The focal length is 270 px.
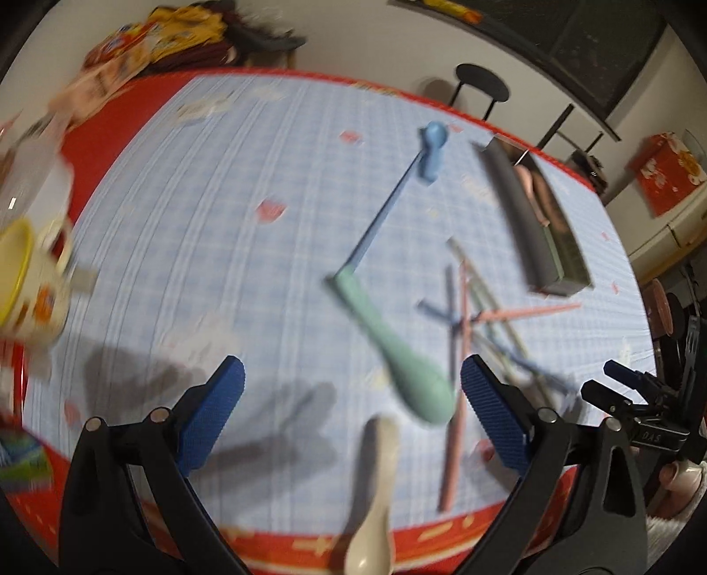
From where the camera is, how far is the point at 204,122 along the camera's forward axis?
10.98 inches

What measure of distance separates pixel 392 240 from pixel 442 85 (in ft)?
3.911

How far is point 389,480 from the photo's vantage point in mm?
146

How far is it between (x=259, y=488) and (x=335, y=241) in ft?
0.684

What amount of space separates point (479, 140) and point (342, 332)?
438 millimetres

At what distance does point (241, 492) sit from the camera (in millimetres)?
134

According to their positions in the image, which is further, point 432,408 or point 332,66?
point 332,66

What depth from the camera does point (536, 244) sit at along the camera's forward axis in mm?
286

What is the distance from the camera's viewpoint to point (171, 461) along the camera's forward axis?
4.4cm

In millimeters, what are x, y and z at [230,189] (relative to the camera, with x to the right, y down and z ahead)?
(-121, -93, 239)

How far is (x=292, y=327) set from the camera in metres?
0.198

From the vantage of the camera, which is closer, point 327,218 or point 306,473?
point 306,473

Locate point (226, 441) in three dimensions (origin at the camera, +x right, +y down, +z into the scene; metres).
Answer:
(-0.087, 0.108, 0.149)

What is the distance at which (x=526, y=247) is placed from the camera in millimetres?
306

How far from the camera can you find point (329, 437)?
6.60 inches

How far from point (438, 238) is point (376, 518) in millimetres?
258

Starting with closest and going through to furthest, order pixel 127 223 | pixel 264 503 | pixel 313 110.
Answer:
pixel 264 503, pixel 127 223, pixel 313 110
